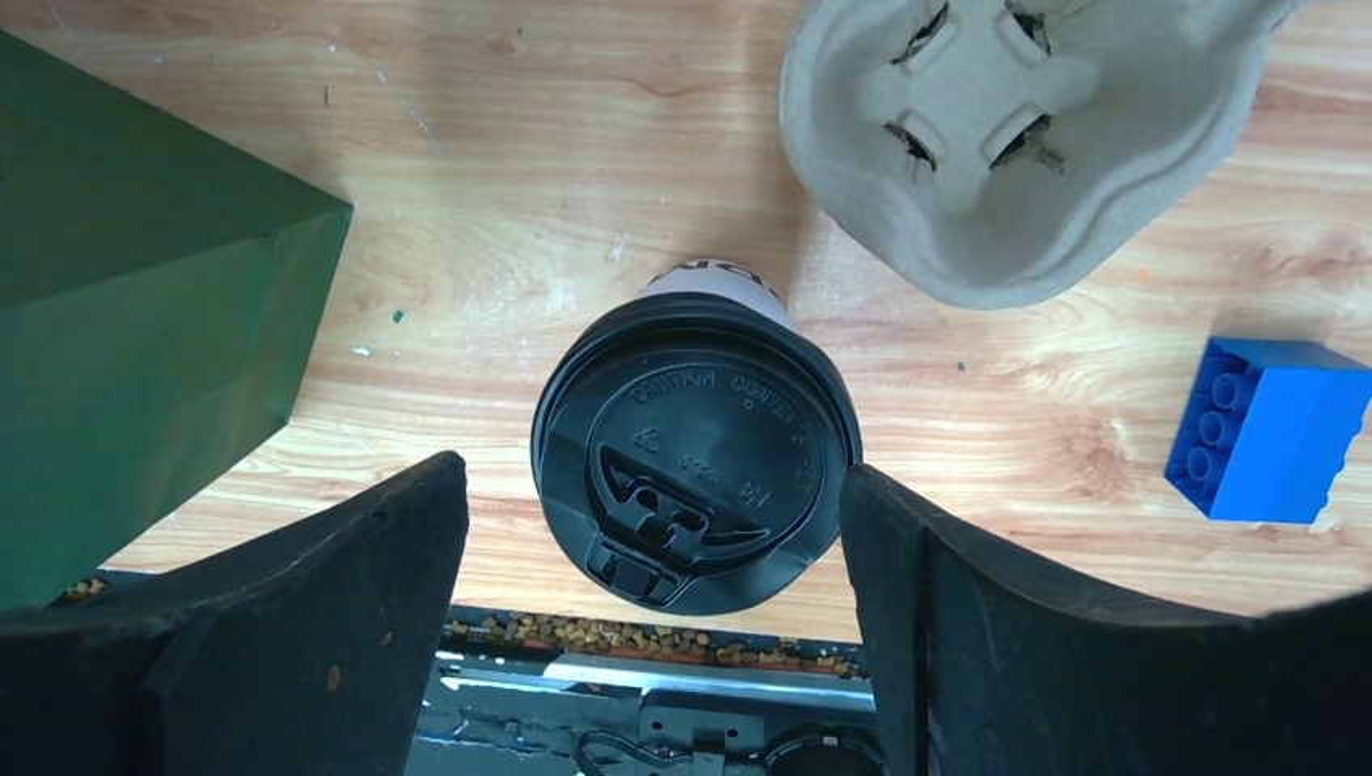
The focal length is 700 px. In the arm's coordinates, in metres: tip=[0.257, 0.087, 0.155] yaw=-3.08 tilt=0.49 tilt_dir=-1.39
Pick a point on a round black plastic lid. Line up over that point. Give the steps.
Round black plastic lid: pixel (698, 451)
Where the gripper would land: (661, 423)
Offset right in the image ~ 0.009 m
Offset up in the image ~ -0.008 m
Image right, in the arm's axes = (cos(yaw), sin(yaw)) = (cos(-3.08), sin(-3.08)) = (-0.998, -0.062)
Image up, in the arm's axes = (-sin(yaw), cos(yaw)) = (0.062, -0.998)
Move = offset right * image right + offset up * image up = 0.009 * (-0.998, -0.062) + (-0.008) * (0.062, -0.998) = (-0.009, 0.007) m
New position = tip + move = (0.257, 0.087) + (-0.009, 0.007) = (0.248, 0.094) m
Distance to move = sqrt((-0.009)**2 + 0.007**2) = 0.011 m
Lined up already (within 0.02 m)? 0.011 < 0.02, so yes
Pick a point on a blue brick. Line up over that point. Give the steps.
Blue brick: pixel (1278, 392)
Where the gripper would land: (661, 423)
Offset right in the image ~ 0.211 m
Offset up in the image ~ -0.025 m, ignoring height (the point only appears above the landing spot because of the viewpoint)
Image right, in the arm's axes = (cos(yaw), sin(yaw)) = (cos(-3.08), sin(-3.08)) = (-0.998, -0.062)
Image up, in the arm's axes = (-sin(yaw), cos(yaw)) = (0.062, -0.998)
Move = offset right * image right + offset up * image up = 0.211 * (-0.998, -0.062) + (-0.025) * (0.062, -0.998) = (-0.212, 0.012) m
New position = tip + move = (0.257, 0.087) + (-0.212, 0.012) = (0.045, 0.099) m
Distance to move = sqrt((-0.212)**2 + 0.012**2) = 0.212 m
Lined up already (within 0.02 m)? 0.212 >= 0.02, so no
